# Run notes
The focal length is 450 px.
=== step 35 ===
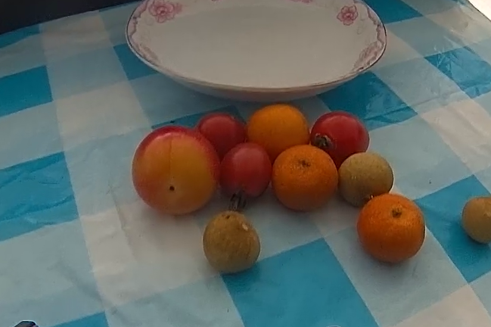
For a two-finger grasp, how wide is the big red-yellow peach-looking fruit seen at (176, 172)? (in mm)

41 millimetres

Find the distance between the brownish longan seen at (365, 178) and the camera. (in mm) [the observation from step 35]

204 millimetres

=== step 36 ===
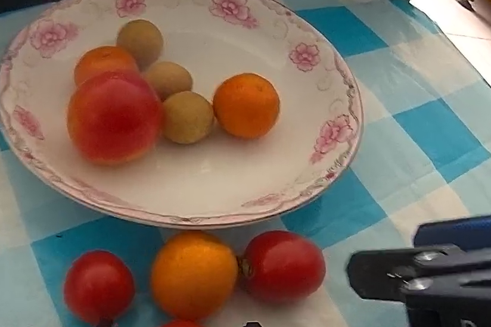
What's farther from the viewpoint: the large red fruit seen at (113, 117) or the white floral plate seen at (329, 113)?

the white floral plate

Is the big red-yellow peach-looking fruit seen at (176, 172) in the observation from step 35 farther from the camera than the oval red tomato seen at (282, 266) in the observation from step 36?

yes

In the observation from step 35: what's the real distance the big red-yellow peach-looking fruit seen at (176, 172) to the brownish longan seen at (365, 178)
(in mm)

92 millimetres

